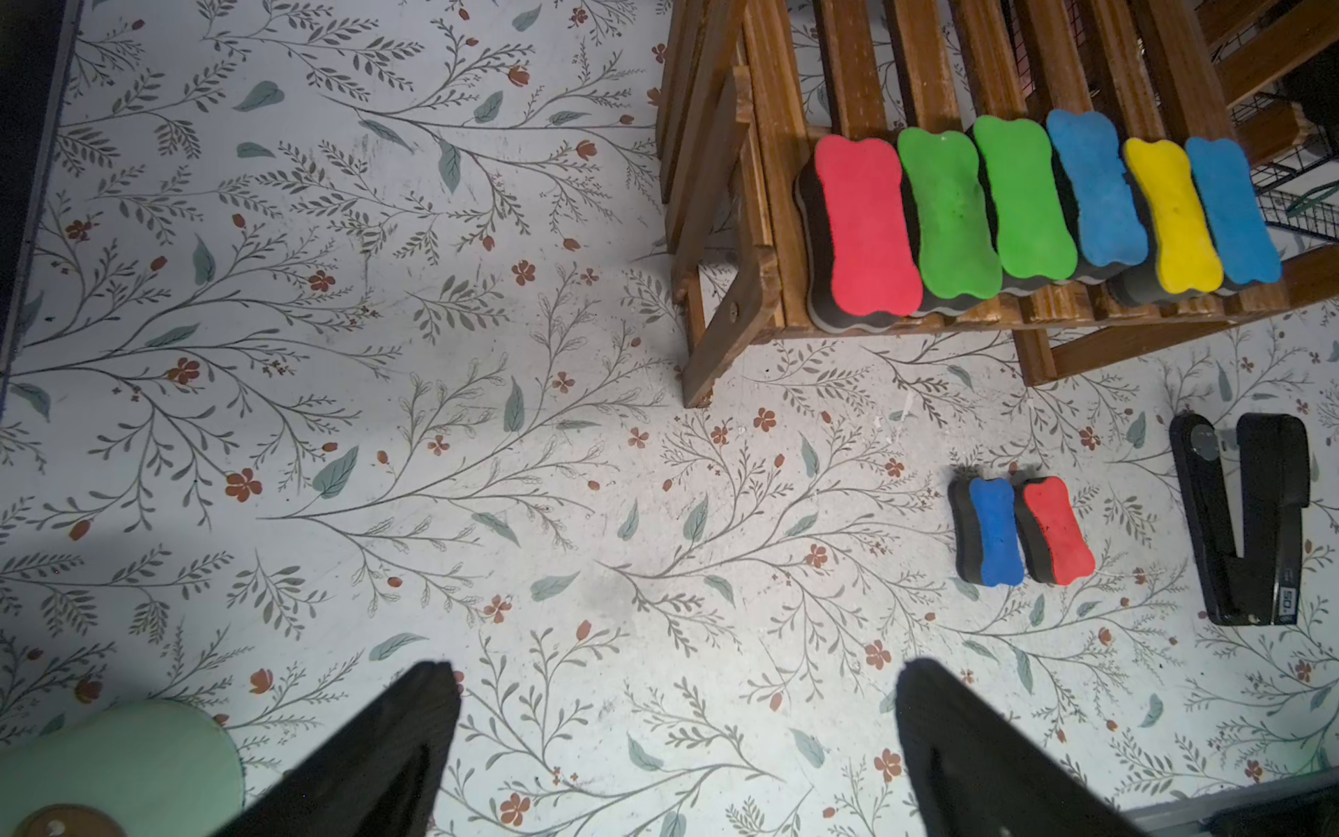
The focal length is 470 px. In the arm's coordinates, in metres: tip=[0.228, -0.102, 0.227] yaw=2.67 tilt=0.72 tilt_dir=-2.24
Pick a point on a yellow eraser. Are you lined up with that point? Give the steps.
Yellow eraser: pixel (1160, 164)
Where the gripper would land if it went straight down: (615, 582)
Error right in the image ≈ 0.230 m
Error up in the image ≈ 0.177 m
Image right, in the arm's axes = (cos(yaw), sin(yaw)) = (cos(2.67), sin(2.67)) = (-0.891, 0.454)
Image up, in the arm's axes = (-sin(yaw), cos(yaw)) = (-0.454, -0.891)
Move = error right × image right + error up × image up = 0.230 × (-0.891, 0.454) + 0.177 × (-0.454, -0.891) = (-0.285, -0.053) m
Goal = tip + move = (0.228, -0.102) + (-0.285, -0.053) = (-0.057, -0.155) m
Length of the move = √((-0.285)² + (-0.053)²) = 0.290 m
Lined up (within 0.02 m)? 0.290 ≥ 0.02, so no
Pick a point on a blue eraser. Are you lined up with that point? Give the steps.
Blue eraser: pixel (1113, 236)
Where the gripper would land if it went straight down: (615, 582)
Error right in the image ≈ 0.200 m
Error up in the image ≈ 0.142 m
Image right, in the arm's axes = (cos(yaw), sin(yaw)) = (cos(2.67), sin(2.67)) = (-0.891, 0.454)
Image up, in the arm's axes = (-sin(yaw), cos(yaw)) = (-0.454, -0.891)
Move = error right × image right + error up × image up = 0.200 × (-0.891, 0.454) + 0.142 × (-0.454, -0.891) = (-0.243, -0.036) m
Goal = tip + move = (0.228, -0.102) + (-0.243, -0.036) = (-0.015, -0.138) m
Length of the move = √((-0.243)² + (-0.036)²) = 0.246 m
Lined up (within 0.02 m)? 0.246 ≥ 0.02, so no
